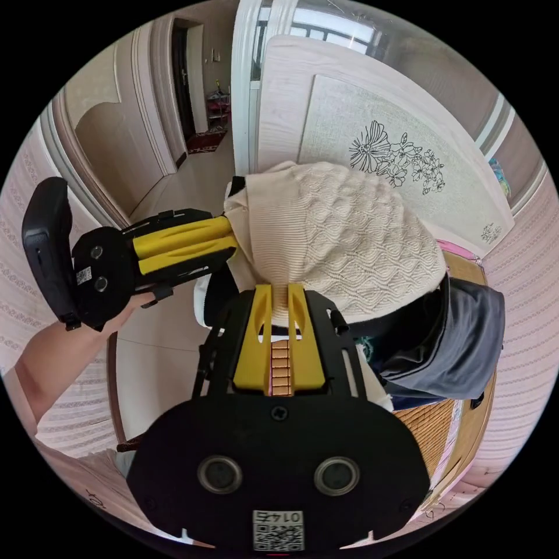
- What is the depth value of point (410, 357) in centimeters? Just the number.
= 22.2
